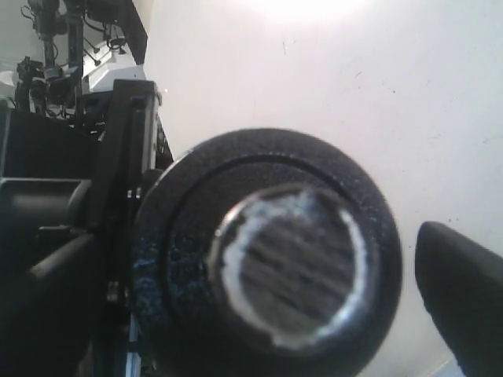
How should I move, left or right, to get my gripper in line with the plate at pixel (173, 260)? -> Left
